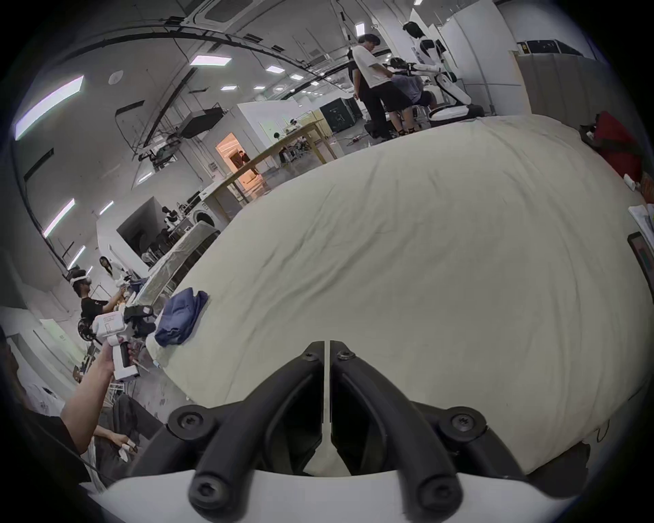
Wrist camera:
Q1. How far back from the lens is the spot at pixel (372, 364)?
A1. 18.0cm.

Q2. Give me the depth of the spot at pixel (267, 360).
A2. 24.4cm.

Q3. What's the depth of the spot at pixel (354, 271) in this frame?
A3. 29.1cm.

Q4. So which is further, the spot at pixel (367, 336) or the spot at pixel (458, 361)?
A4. The spot at pixel (367, 336).

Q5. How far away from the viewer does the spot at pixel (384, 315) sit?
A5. 21.4cm.

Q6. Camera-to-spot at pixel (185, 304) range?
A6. 45.9cm.

